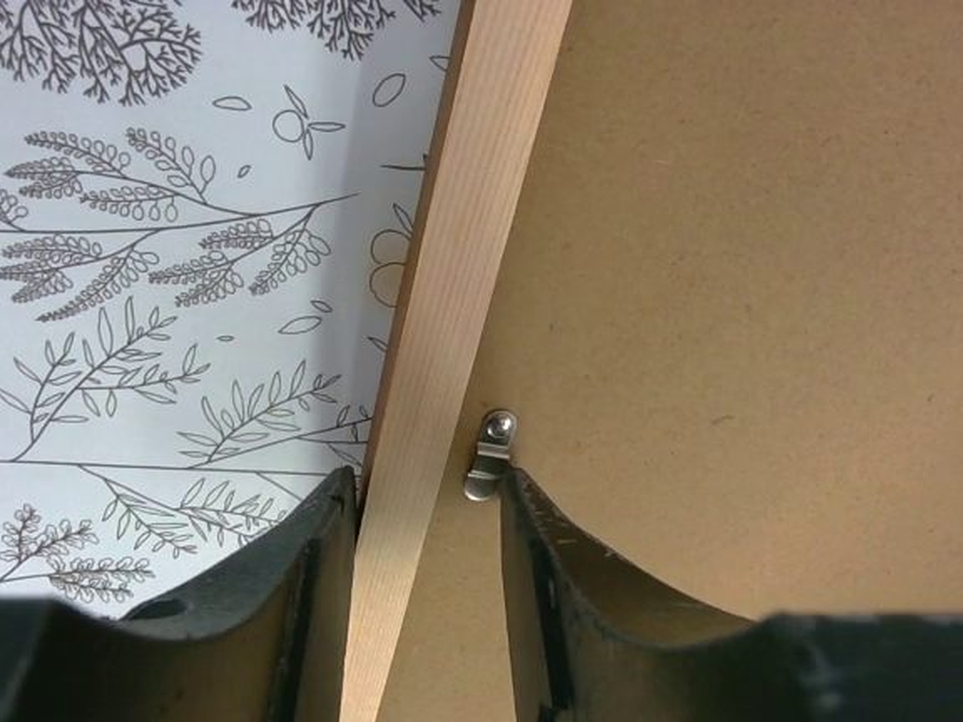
State the lateral offset of the brown backing board located at (723, 343) with respect to the gripper tips. Use cm. Reply in plain English. I'd say 6 cm to the right.
how far do I still have to push forward to be even with the brown backing board located at (723, 343)
Use cm. Reply in plain English. Approx. 2 cm.
Tell me which way, left or right, the TCP should go for the small metal clip. Reply in plain English. Right, judging by the image.
